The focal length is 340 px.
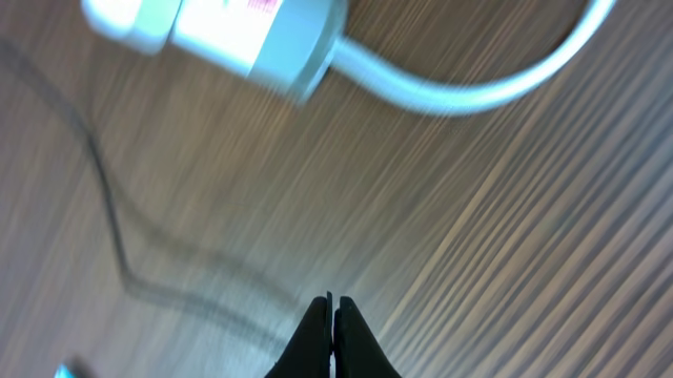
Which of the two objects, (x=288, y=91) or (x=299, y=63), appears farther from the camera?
(x=288, y=91)

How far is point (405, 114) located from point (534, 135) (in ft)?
0.215

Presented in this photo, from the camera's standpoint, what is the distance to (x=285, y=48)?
0.192m

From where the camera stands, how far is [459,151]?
0.180 metres

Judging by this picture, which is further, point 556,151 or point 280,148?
point 280,148

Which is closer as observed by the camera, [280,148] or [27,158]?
[280,148]

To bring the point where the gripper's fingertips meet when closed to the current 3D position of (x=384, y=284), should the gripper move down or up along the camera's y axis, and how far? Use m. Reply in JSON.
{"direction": "down", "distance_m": 0.019}

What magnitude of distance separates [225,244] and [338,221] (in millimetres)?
84

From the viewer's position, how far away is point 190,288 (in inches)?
9.53

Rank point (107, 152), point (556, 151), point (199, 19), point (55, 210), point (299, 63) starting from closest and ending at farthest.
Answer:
point (556, 151) → point (299, 63) → point (199, 19) → point (107, 152) → point (55, 210)

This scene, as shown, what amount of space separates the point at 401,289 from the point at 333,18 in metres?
0.156

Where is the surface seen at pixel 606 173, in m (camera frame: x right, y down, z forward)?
(0.127, -0.007, 0.157)

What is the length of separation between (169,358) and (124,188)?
0.135 metres

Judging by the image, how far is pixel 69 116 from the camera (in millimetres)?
297

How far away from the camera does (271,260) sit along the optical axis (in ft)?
0.718

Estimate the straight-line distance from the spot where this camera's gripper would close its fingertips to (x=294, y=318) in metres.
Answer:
0.128

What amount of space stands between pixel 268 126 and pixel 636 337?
219 mm

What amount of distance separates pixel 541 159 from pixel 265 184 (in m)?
0.157

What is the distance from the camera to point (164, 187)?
9.99 inches

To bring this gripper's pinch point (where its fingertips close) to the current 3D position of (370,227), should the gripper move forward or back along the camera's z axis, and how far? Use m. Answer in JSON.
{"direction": "forward", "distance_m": 0.101}

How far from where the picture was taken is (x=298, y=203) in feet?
0.699

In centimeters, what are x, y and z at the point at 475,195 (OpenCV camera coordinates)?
(7.4, 0.4, 17.7)

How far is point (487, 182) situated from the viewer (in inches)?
6.88

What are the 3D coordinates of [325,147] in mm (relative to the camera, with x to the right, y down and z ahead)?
(-5, -25, 208)

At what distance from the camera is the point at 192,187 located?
0.244 metres

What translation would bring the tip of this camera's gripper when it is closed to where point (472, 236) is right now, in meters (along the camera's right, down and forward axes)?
(0.073, -0.010, 0.082)

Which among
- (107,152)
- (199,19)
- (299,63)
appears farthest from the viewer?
(107,152)
